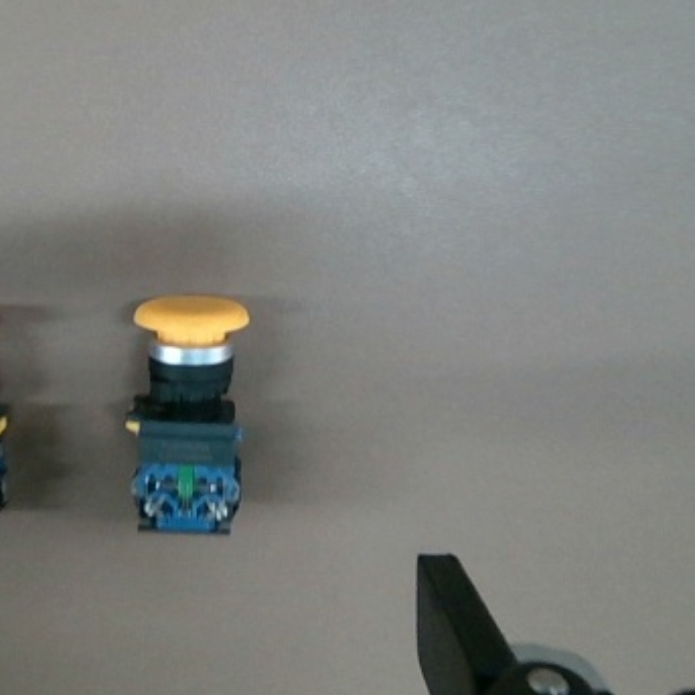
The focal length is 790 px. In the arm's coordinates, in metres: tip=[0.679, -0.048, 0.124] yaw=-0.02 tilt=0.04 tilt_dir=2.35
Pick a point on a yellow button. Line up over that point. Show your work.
Yellow button: pixel (187, 404)
Going straight down, the gripper lands at: (211, 437)
Gap right in the image ≈ -0.008 m
Gap up in the image ≈ 0.012 m
Image right, in the arm's axes = (cos(yaw), sin(yaw)) = (cos(-0.02), sin(-0.02)) = (1.000, -0.020)
Image up, in the arm's axes = (-sin(yaw), cos(yaw)) = (0.020, 1.000)
Move = gap right × image right + gap up × image up = -0.008 × (1.000, -0.020) + 0.012 × (0.020, 1.000) = (-0.008, 0.012) m
Goal = tip + move = (0.679, -0.048) + (-0.008, 0.012) = (0.671, -0.036) m
Distance to move = √((-0.008)² + 0.012²) = 0.014 m
Lined up before the move (within 0.02 m)? 0.014 < 0.02, so yes
